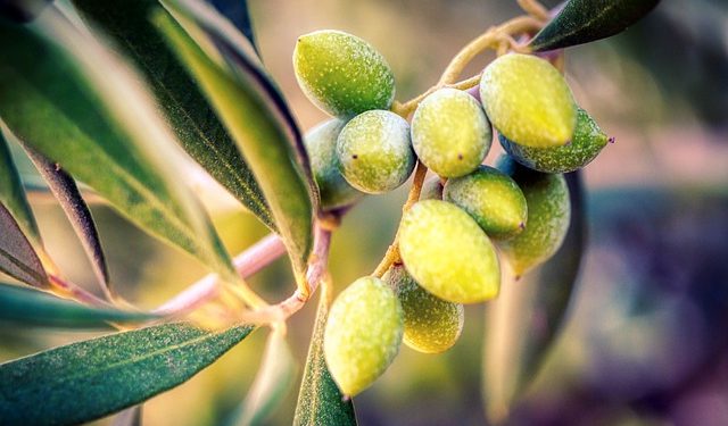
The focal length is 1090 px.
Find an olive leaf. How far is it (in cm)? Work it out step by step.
Location: (254, 125)
Endpoints: (185, 2), (304, 270)
Size in the image = √((304 - 185)² + (270 - 2)²) = 293 px
Real size ≈ 5.1 cm
Depth = focal length × real size / size in the image = 1090 × 5.1 / 293 = 19.0 cm
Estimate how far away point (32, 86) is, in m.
0.18
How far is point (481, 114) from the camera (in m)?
0.21
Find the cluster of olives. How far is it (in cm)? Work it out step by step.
Location: (447, 201)
Endpoints: (362, 389), (498, 58)
Size in the image = √((498 - 362)² + (389 - 58)²) = 358 px
Real size ≈ 6.9 cm
Depth = focal length × real size / size in the image = 1090 × 6.9 / 358 = 21.0 cm
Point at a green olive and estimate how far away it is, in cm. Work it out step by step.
Location: (538, 217)
Endpoints: (532, 267), (539, 172)
Size in the image = √((539 - 532)² + (267 - 172)²) = 95 px
Real size ≈ 2.0 cm
Depth = focal length × real size / size in the image = 1090 × 2.0 / 95 = 22.9 cm
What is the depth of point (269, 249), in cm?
24.9
